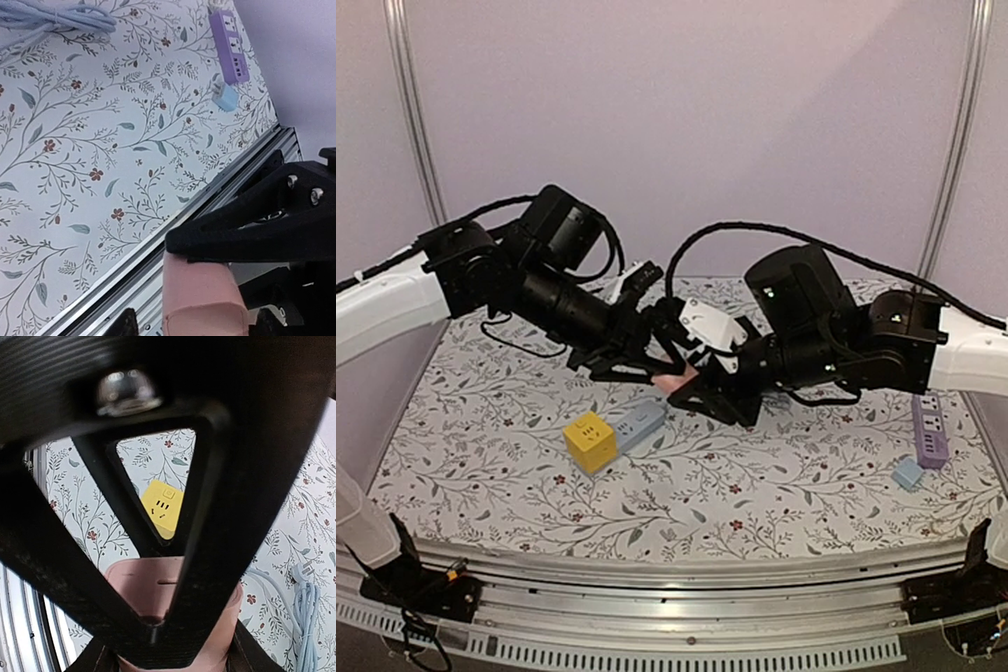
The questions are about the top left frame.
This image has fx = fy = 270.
[INFO] the small blue adapter at 223,97 lateral displacement from the jaws: right: 1.9 inches
[INFO] Wrist-cam up/down from the gripper axis toward the small blue adapter at 223,97: up
[INFO] the small blue adapter at 223,97 along-axis offset from the fingertips: 17.0 inches
